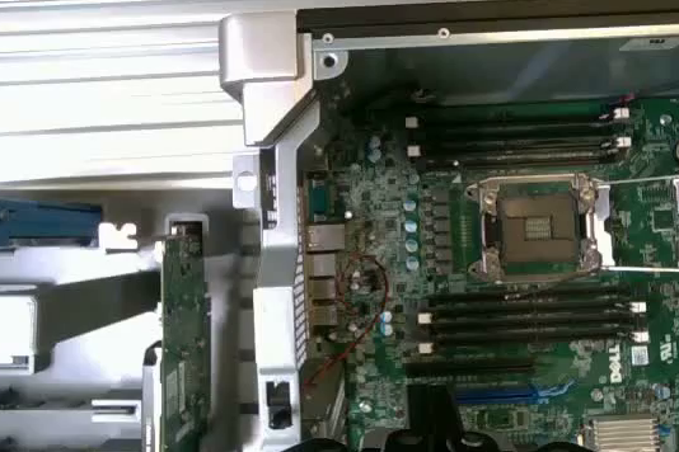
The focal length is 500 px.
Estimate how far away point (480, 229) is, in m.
0.36
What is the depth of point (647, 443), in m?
0.35
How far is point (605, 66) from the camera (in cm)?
29.1
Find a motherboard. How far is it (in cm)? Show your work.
Pixel: (502, 252)
Edge pixels: (527, 103), (527, 451)
Size in the image = 451 − 103 = 348 px
Physical size ≈ 25.0 cm
Depth = focal length × physical size / size in the image = 500 × 25.0 / 348 = 35.9 cm
